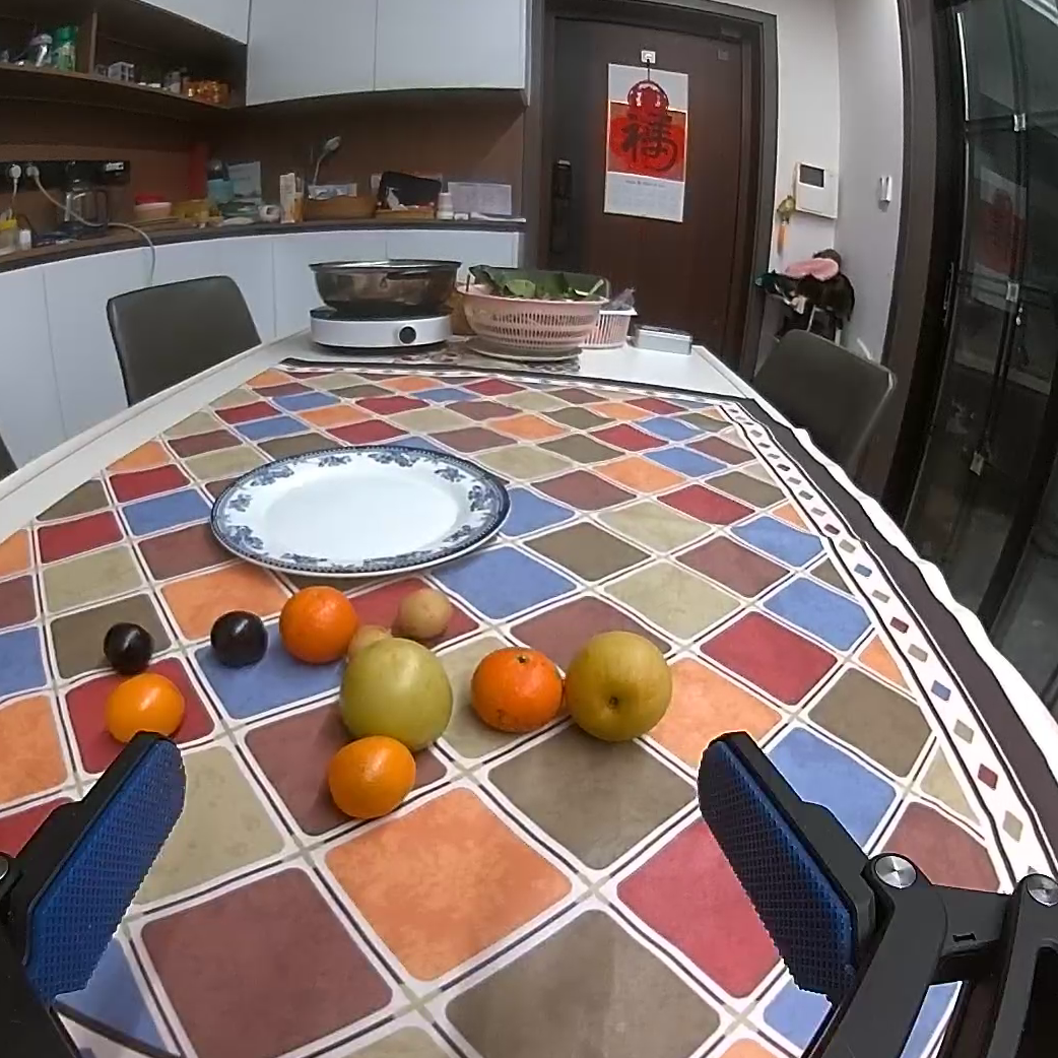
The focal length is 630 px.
Prompt: If I'm looking through this camera, how far away is the blue-rimmed plate?
[a] 247 mm
[b] 458 mm
[c] 134 mm
Response: b

Prompt: will need to grip the orange at (514, 682), how wide is it
[a] 85 mm
[b] 18 mm
[c] 8 mm
[d] 39 mm
Response: d

Prompt: Estimate, in the real 3D scene, the distance from the metal pot at (368, 288) to the orange at (514, 682).
[a] 1794 mm
[b] 3855 mm
[c] 835 mm
[d] 388 mm
Response: c

